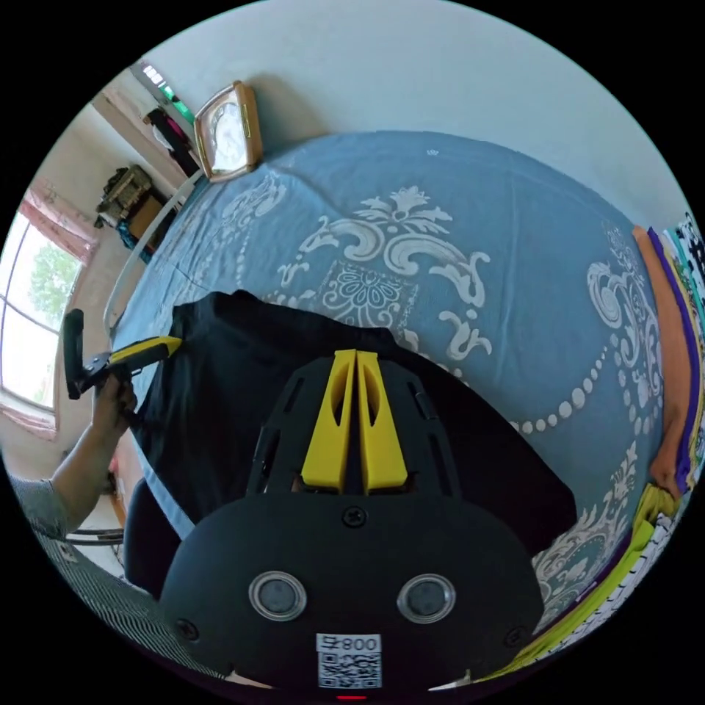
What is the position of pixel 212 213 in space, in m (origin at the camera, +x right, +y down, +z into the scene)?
(-0.485, -0.491, 0.494)

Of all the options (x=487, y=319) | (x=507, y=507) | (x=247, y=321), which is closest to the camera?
(x=507, y=507)

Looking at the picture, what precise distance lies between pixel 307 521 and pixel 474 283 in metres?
0.262

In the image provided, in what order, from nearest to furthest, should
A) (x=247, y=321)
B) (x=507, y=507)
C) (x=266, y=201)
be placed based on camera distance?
(x=507, y=507) → (x=247, y=321) → (x=266, y=201)

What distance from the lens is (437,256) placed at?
0.232 meters

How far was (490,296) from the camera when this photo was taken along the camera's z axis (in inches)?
7.95

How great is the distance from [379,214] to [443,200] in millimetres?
106

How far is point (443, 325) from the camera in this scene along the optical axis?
0.212 metres

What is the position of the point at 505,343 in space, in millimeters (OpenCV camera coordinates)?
(160, -16, 186)

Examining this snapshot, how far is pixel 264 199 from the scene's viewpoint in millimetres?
397

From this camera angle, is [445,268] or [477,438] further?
[445,268]

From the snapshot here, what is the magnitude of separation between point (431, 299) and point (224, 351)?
0.298m

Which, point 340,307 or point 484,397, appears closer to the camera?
point 484,397

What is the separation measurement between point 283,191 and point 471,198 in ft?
1.350

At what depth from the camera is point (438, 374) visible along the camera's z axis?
7.48 inches

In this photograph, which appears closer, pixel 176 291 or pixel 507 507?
pixel 507 507

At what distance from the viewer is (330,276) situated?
0.270m

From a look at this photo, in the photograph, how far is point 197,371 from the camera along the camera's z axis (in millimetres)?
293

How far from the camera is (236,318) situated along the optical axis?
27.7cm

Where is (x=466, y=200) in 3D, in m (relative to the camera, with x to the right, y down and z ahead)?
(0.173, -0.245, 0.237)

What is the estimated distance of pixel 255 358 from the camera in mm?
253

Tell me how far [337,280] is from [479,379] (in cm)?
21.0

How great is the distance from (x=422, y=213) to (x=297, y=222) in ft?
0.733
